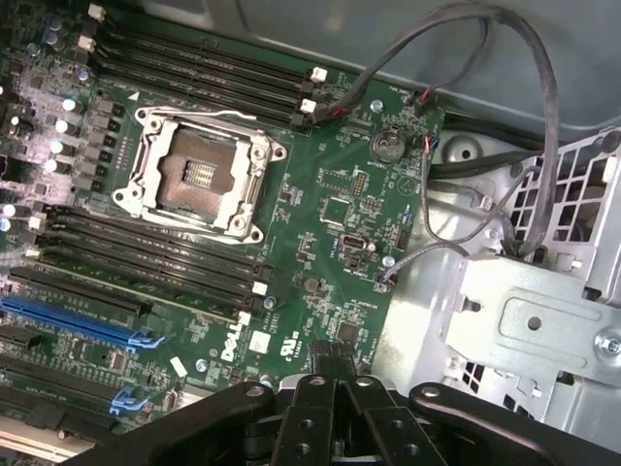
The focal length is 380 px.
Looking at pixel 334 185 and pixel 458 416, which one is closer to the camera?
pixel 458 416

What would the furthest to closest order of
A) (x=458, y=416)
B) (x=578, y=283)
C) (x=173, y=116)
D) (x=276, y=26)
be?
(x=173, y=116)
(x=276, y=26)
(x=578, y=283)
(x=458, y=416)

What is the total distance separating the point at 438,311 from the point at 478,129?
0.128 meters

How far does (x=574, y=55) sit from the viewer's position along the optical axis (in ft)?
0.571

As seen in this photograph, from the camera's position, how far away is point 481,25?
0.169 m

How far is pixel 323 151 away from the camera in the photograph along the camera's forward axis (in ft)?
0.817

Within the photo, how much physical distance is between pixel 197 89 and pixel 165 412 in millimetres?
214

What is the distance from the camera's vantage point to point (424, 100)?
225 millimetres

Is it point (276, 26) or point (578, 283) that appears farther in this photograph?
point (276, 26)

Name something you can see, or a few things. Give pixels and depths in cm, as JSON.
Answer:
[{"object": "metal drive cage", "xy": [534, 311], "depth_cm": 16.8}, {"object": "motherboard", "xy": [330, 209], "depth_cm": 25.0}, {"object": "empty CPU socket", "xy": [199, 170], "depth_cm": 24.8}]

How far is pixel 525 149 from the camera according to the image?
0.267m

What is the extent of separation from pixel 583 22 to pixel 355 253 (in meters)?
0.159

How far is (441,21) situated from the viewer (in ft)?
0.511

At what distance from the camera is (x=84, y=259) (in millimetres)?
249

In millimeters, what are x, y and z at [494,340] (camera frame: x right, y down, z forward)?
(82, 45, 168)

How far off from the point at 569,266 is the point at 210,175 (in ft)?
0.682

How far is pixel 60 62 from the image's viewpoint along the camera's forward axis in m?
0.251

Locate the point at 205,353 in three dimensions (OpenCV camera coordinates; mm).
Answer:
(-69, 77, 252)
